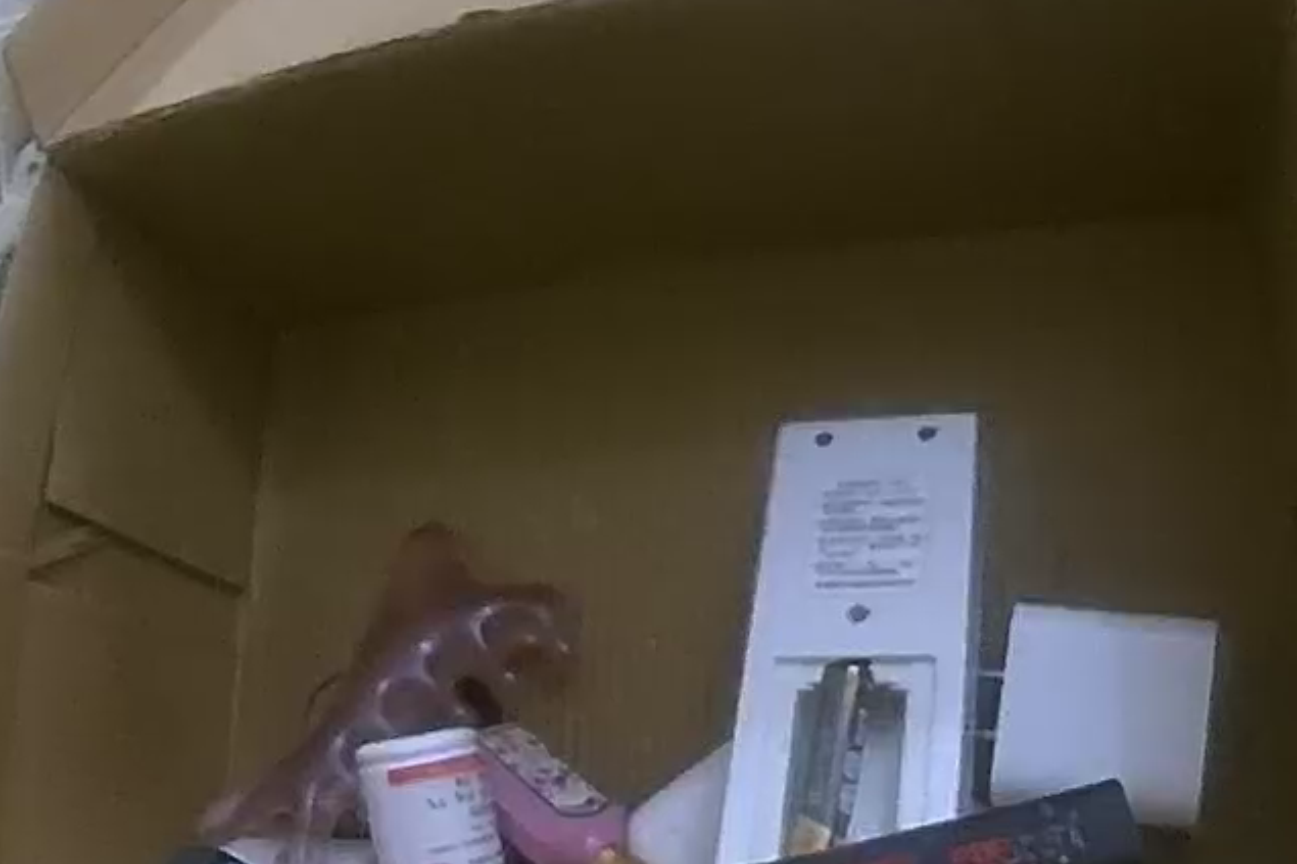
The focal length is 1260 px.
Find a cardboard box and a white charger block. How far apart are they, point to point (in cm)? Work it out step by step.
Cardboard box: pixel (628, 64), depth ≈ 23.7 cm
White charger block: pixel (1103, 691), depth ≈ 23.8 cm
Difference across the image ≈ 15.5 cm
Depth difference = 23.8 - 23.7 = 0.1 cm
Total distance = √(difference across the image² + depth difference²) = √(15.5² + 0.1²) = 15.5 cm
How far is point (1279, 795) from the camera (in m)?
0.241
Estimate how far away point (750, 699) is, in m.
0.240
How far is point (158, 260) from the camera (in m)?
0.292
